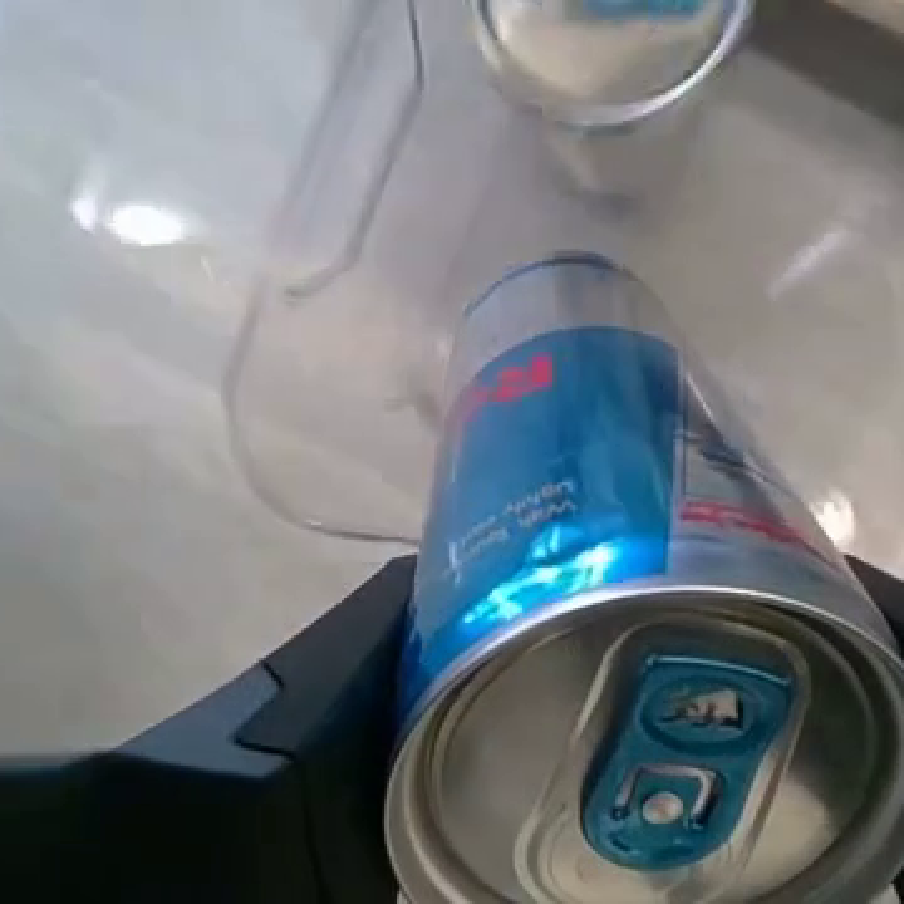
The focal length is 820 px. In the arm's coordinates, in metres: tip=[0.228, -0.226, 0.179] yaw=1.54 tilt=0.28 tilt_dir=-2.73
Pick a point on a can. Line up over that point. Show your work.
Can: pixel (606, 64)
Spot straight below the gripper: (649, 449)
Error right in the picture ≈ -0.016 m
Error up in the picture ≈ 0.132 m
Picture right, in the arm's axes = (cos(yaw), sin(yaw)) = (cos(1.54), sin(1.54)) = (0.031, 1.000)
Picture up, in the arm's axes = (-sin(yaw), cos(yaw)) = (-1.000, 0.031)
Move = error right · picture right + error up · picture up = -0.016 · (0.031, 1.000) + 0.132 · (-1.000, 0.031) = (-0.132, -0.012) m
Goal = tip + move = (0.228, -0.226) + (-0.132, -0.012) = (0.096, -0.238) m
Length of the move = √((-0.132)² + (-0.012)²) = 0.133 m
Lined up already (within 0.02 m)? 0.133 ≥ 0.02, so no
